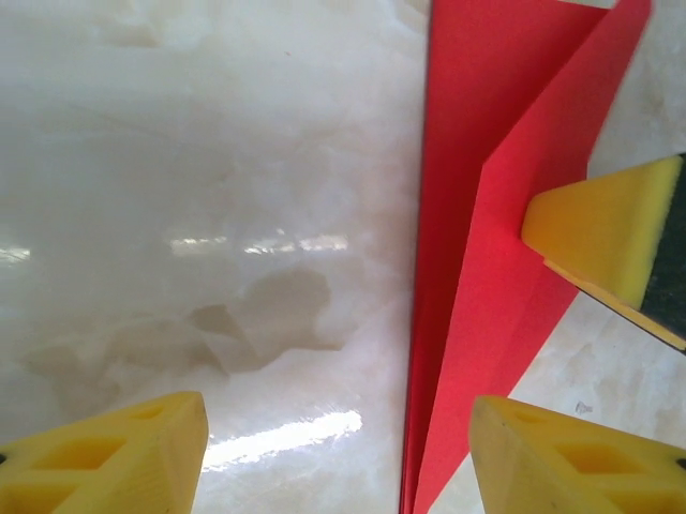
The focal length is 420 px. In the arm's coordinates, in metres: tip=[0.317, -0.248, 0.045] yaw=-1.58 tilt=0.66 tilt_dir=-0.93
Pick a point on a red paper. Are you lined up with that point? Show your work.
Red paper: pixel (525, 72)
Where the gripper would land if lowered vertically: (281, 373)
Gap right in the picture ≈ 0.096 m
Gap up in the picture ≈ 0.100 m
Picture right, in the arm's axes = (cos(yaw), sin(yaw)) = (cos(-1.58), sin(-1.58)) = (-0.009, -1.000)
Picture up, in the arm's axes = (-sin(yaw), cos(yaw)) = (1.000, -0.009)
Move = gap right × picture right + gap up × picture up = 0.096 × (-0.009, -1.000) + 0.100 × (1.000, -0.009) = (0.099, -0.097) m
Target = tip + move = (0.317, -0.248) + (0.099, -0.097) = (0.416, -0.345) m
Distance to move = √(0.099² + (-0.097)²) = 0.139 m
Lined up (within 0.02 m)? 0.139 ≥ 0.02, so no
